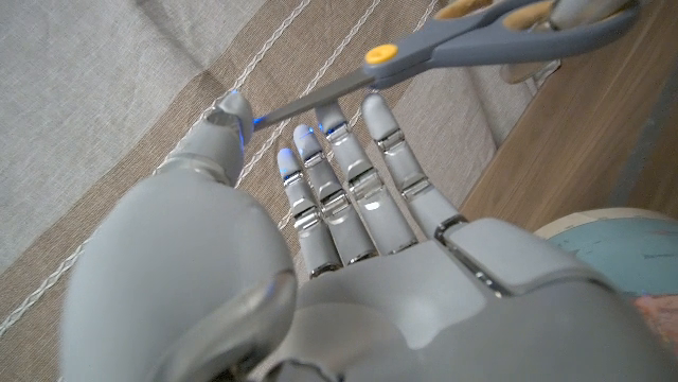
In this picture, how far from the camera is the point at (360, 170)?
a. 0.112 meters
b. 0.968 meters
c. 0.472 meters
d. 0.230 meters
a

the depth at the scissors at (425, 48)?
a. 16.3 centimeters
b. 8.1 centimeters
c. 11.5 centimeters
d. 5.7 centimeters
c

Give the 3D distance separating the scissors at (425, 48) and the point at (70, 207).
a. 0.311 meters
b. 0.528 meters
b

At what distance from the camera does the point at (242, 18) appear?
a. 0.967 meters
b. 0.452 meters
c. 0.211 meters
b

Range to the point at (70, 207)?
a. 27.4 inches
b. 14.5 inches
b

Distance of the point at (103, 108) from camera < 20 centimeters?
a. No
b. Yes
a

